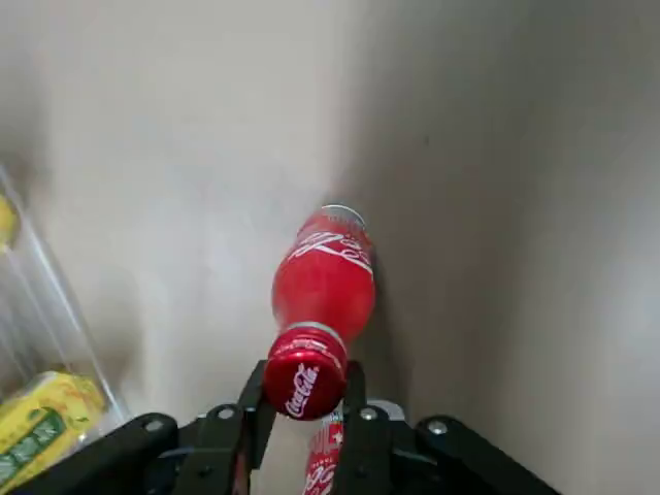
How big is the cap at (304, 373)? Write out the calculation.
Real span ≈ 3.1 cm
Endpoints: (301, 419), (308, 327)
Span in pixels = √((308 − 301)² + (419 − 327)²) = 92 px
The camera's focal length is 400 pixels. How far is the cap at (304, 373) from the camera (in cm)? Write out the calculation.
Depth = focal length × real span ÷ span in pixels = 400 × 3.1 ÷ 92 = 13.5 cm
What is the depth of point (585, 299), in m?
0.33
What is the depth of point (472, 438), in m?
0.10
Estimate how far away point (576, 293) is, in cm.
33.3
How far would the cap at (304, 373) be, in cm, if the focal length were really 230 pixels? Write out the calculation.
Depth = focal length × real span ÷ span in pixels = 230 × 3.1 ÷ 92 = 7.8 cm
